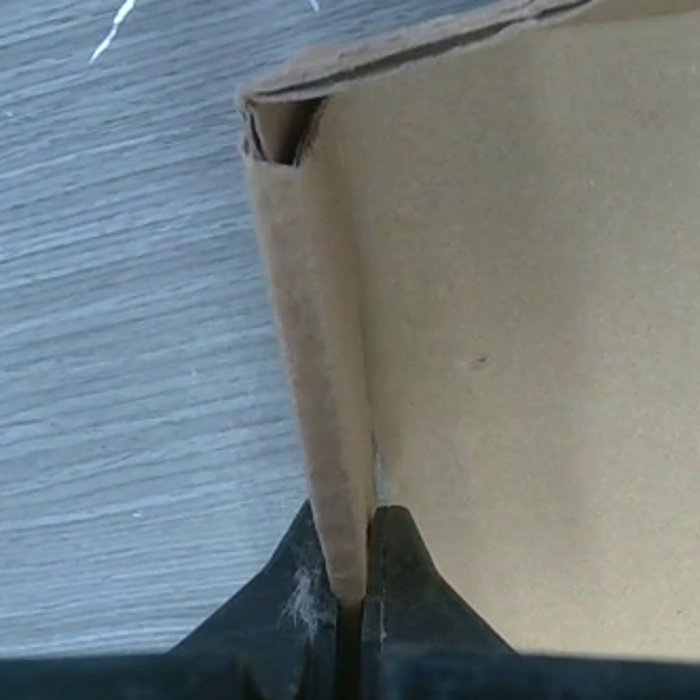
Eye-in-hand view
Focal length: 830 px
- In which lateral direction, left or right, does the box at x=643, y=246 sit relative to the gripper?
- right
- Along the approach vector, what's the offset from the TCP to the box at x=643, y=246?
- 2.1 inches
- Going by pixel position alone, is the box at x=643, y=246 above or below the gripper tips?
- above
